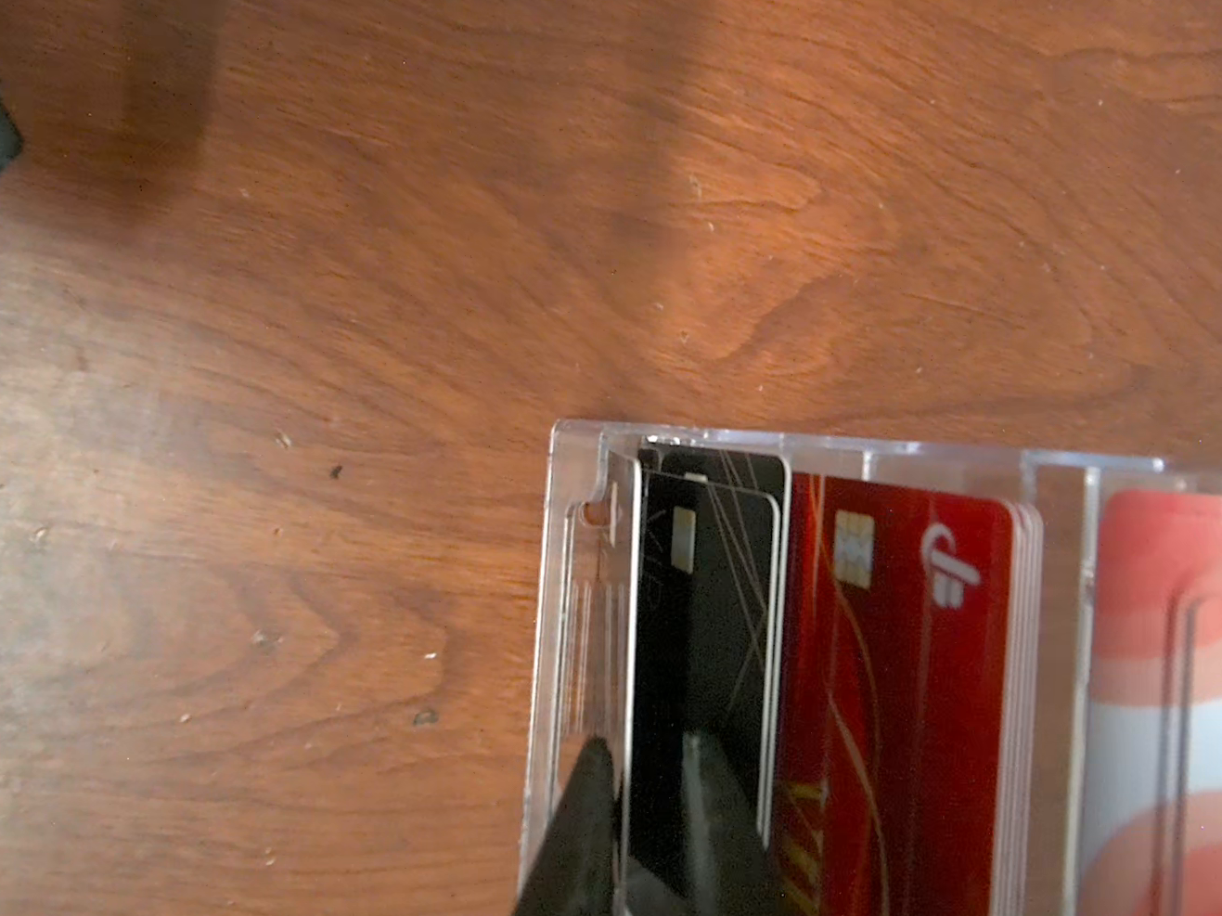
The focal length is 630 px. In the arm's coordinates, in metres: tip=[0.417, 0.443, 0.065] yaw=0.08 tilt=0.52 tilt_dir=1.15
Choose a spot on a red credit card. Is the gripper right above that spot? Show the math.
Red credit card: at (906, 691)
Going straight down, the gripper lands at: (584, 647)
Offset right in the image ≈ 0.037 m
Offset up in the image ≈ 0.012 m, after correcting for the viewing angle (in raw pixels, the point is below the landing spot)
Image right, in the arm's axes = (cos(yaw), sin(yaw)) = (cos(0.08), sin(0.08)) = (0.997, 0.080)
Image up, in the arm's axes = (-sin(yaw), cos(yaw)) = (-0.080, 0.997)
Move = offset right · image right + offset up · image up = 0.037 · (0.997, 0.080) + 0.012 · (-0.080, 0.997) = (0.036, 0.015) m
Target = tip + move = (0.417, 0.443) + (0.036, 0.015) = (0.453, 0.458) m
Distance to move = √(0.036² + 0.015²) = 0.039 m
Lined up (within 0.02 m)? 0.039 ≥ 0.02, so no
